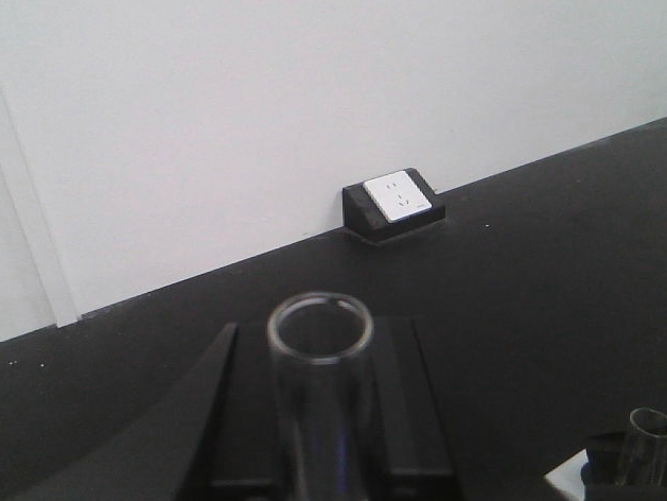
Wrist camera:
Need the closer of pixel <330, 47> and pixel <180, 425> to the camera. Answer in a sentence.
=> Pixel <180, 425> is in front.
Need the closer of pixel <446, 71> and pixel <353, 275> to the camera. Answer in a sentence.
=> Pixel <353, 275> is in front.
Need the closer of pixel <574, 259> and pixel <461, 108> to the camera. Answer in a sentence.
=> Pixel <574, 259> is in front.
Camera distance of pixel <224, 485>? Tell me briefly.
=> Approximately 0.080m.
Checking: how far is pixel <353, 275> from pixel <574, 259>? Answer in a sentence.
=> My estimate is 0.301m.
